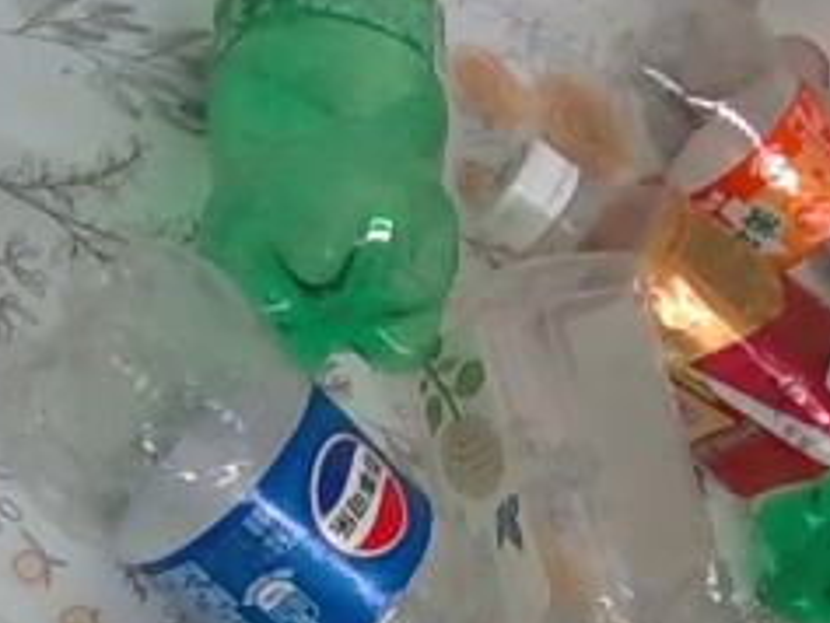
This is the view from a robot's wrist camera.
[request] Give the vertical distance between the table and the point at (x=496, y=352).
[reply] 0.051 meters
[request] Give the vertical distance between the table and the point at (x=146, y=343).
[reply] 0.061 meters
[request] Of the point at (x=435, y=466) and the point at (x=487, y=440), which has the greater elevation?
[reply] the point at (x=487, y=440)
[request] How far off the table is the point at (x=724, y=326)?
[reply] 0.055 meters
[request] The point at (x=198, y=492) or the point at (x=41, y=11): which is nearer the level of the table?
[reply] the point at (x=41, y=11)
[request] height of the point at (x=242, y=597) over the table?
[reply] 0.042 meters
